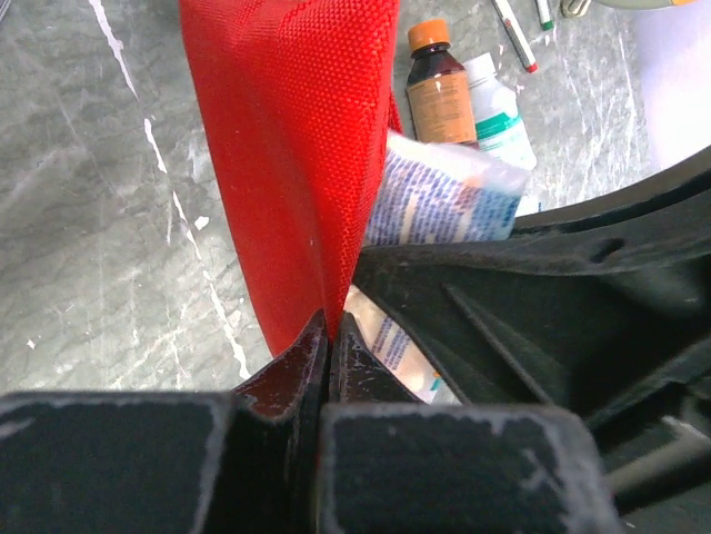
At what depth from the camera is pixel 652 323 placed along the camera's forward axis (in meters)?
0.09

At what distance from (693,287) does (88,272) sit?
25.1cm

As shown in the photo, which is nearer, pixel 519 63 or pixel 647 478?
pixel 647 478

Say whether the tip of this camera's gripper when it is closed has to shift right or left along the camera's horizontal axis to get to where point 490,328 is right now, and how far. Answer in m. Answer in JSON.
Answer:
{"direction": "right", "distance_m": 0.035}

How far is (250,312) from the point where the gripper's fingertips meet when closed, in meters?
0.14

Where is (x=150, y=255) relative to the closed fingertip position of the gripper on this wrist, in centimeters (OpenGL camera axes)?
(-11.6, 2.7, -9.4)

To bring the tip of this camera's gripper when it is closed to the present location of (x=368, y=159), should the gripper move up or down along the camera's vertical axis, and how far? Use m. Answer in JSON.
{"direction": "up", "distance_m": 0.045}

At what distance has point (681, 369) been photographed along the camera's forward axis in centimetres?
8.1

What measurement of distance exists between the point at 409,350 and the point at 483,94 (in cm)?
26.5

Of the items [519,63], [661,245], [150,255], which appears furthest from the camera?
[519,63]

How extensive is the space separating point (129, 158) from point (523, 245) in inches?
8.52

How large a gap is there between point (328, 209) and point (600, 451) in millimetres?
83

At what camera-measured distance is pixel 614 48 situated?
0.52 meters

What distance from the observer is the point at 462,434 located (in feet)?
0.11

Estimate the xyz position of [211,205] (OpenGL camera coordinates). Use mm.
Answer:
(-86, 39, -261)

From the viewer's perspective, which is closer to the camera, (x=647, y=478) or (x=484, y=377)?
(x=647, y=478)

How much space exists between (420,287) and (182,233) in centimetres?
17.7

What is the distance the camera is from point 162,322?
249 millimetres

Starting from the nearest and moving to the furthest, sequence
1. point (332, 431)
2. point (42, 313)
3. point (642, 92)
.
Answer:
point (332, 431) → point (42, 313) → point (642, 92)

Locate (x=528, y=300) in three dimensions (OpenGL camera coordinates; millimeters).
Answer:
(42, -8, -105)

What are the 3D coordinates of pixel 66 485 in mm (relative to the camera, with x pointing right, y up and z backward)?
(-21, -15, -31)

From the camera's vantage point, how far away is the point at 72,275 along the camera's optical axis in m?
0.22

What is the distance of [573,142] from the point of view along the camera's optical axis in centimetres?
47.4

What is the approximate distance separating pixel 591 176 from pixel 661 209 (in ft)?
1.54

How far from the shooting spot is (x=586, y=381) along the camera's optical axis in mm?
102

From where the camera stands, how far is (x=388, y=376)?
9.1 cm

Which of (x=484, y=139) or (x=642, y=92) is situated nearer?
(x=484, y=139)
